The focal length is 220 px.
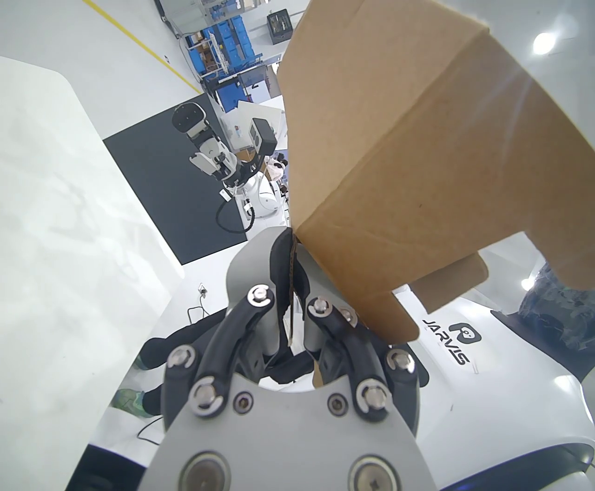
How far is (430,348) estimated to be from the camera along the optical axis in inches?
10.62

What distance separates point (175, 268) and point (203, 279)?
1.697 meters

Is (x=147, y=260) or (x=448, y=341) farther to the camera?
(x=147, y=260)

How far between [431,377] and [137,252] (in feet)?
2.063

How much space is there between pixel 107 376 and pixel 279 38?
843.5 centimetres

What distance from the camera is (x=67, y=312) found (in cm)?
33.1

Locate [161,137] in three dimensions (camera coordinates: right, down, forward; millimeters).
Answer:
(-605, -521, 1017)

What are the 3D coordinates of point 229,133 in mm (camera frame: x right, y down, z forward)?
(-319, -606, 1158)

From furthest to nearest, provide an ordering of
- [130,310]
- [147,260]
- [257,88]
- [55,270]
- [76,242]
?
[257,88] → [147,260] → [130,310] → [76,242] → [55,270]

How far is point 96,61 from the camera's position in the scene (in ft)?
5.392

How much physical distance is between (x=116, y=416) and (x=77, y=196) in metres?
0.699

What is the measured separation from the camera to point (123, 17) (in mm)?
2318

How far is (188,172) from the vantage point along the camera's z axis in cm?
108.9

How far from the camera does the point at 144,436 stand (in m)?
0.701

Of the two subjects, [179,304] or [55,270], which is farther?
[179,304]

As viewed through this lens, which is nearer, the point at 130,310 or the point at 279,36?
the point at 130,310

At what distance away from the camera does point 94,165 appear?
0.490 metres

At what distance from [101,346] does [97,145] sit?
0.474 meters

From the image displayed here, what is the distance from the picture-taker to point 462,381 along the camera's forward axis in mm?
230

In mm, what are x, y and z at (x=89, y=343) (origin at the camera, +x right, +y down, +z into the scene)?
(-333, 158, 346)

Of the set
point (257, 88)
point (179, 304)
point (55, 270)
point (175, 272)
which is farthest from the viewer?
point (257, 88)

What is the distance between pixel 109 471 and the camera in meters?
0.569

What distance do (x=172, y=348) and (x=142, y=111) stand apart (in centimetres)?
240.3
